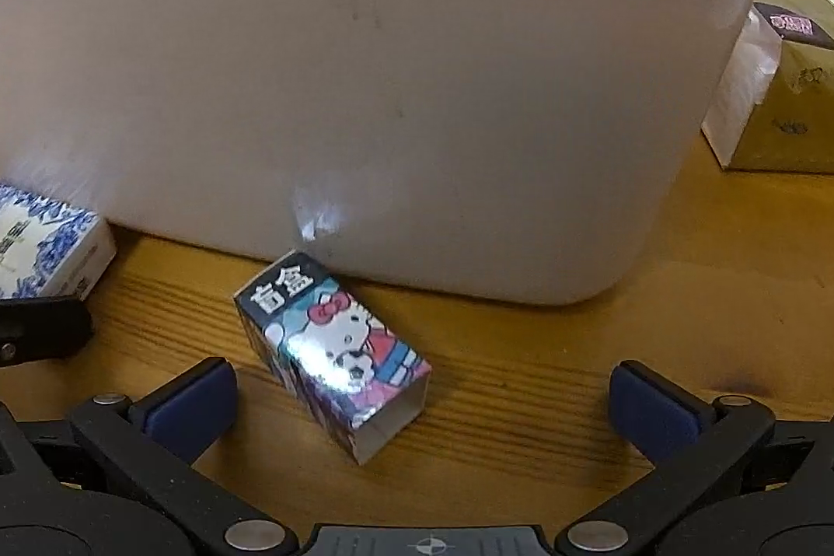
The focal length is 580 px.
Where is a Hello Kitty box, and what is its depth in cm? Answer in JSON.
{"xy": [329, 350], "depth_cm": 13.6}
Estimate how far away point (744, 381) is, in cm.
15.6
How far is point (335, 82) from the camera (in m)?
0.110
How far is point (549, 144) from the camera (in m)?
0.113
